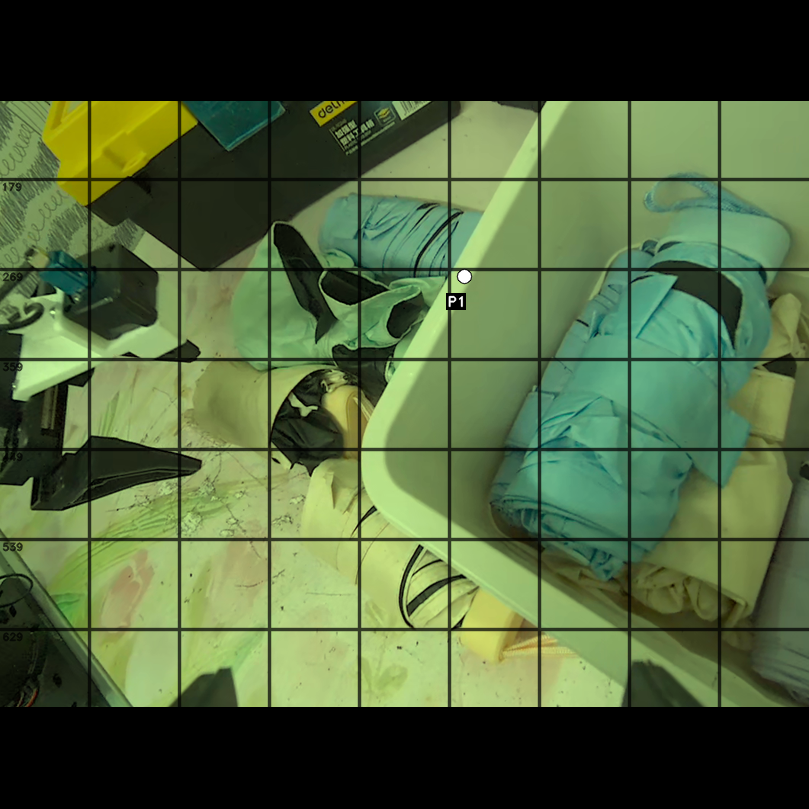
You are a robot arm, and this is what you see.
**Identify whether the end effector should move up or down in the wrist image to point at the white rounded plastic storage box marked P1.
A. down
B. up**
B

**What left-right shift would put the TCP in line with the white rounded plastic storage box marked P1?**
Right by 1.5 centimetres.

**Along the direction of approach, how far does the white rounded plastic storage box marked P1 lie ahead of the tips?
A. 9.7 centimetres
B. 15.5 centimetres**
B

